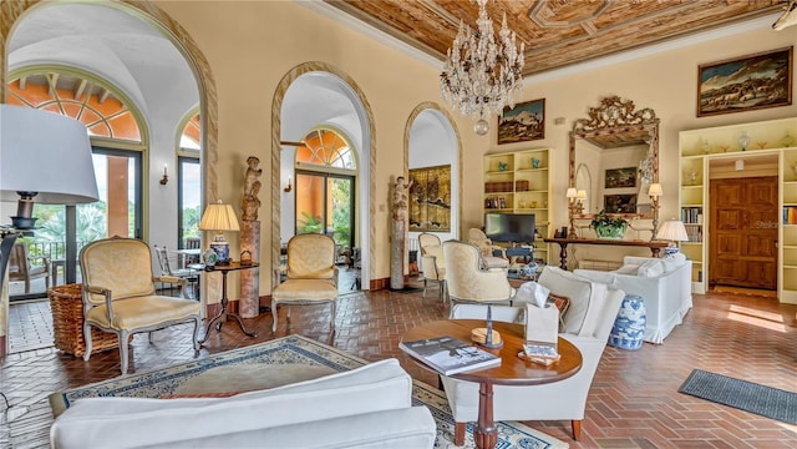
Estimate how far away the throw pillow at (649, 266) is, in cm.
403.1
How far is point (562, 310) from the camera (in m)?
2.463
